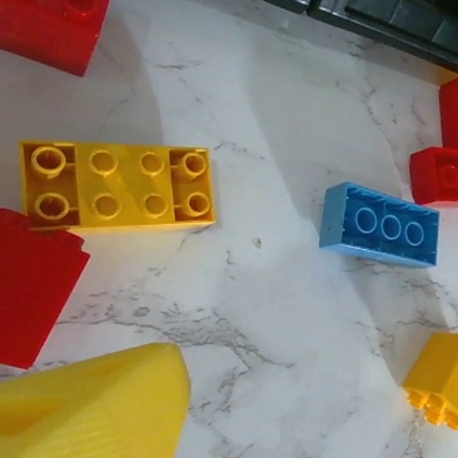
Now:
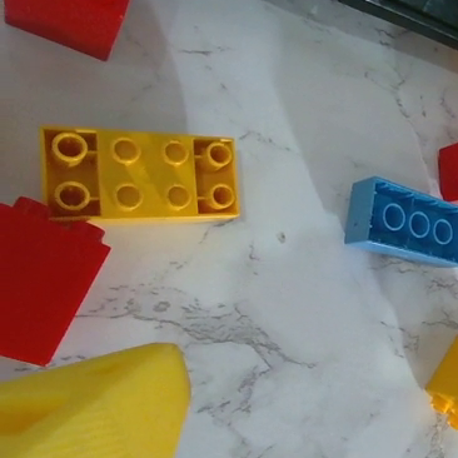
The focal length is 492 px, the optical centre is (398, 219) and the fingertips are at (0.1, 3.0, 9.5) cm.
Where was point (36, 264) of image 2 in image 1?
[18, 272]
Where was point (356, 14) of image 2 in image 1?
[325, 27]
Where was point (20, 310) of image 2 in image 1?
[3, 317]
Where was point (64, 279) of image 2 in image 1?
[45, 286]
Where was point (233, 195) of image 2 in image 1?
[209, 203]
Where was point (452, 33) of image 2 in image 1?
[418, 43]
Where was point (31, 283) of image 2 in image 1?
[13, 290]
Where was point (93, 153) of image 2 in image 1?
[71, 165]
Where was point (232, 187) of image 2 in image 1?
[207, 195]
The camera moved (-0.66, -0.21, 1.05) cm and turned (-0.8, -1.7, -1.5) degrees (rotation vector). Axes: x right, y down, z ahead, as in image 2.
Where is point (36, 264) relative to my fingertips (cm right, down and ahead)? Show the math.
In image 1: (18, 272)
Lens distortion: small
Corrected for the turn = (18, 272) rotated by (0.8, 1.7, 1.5) degrees = (40, 254)
Disparity in y = 254 − 264 = -10 px
Pixels from centre = 254 − 219 = 35 px
Depth = (focal length × move down − pixels from centre × move ahead) ÷ disparity = (492 × (-0.21) − 35 × 1.05) ÷ (-10) = (-103.32 − 36.75) ÷ (-10) = -140.07 ÷ (-10) = 14.0 cm
Right of the camera ≈ -10.5 cm
Down from the camera ≈ 1.3 cm
Offset = (right, down, depth) − fingertips = (-10.5, 1.3, 14.0) − (0.1, 3.0, 9.5) = (-10.6, -1.7, 4.5) cm
Between the fingers? no
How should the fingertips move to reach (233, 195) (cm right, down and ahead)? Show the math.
In image 1: (209, 203)
Lens distortion: small
Corrected for the turn = (209, 203) rotated by (0.8, 1.7, 1.5) degrees = (226, 192)
Disparity in x = 226 − 233 = -7 px, too small to triangulate
Estimated depth ≈ 18.8 cm
Right of the camera = (x − centre x) × depth ÷ focal length = (233 − 398) × 18.8 ÷ 492 = -6.3 cm
Down from the camera = (y − centre y) × depth ÷ focal length = (195 − 219) × 18.8 ÷ 492 = -0.9 cm
Offset = (right, down, depth) − fingertips = (-6.3, -0.9, 18.8) − (0.1, 3.0, 9.5) = (-6.4, -3.9, 9.3) cm
Between the fingers? no
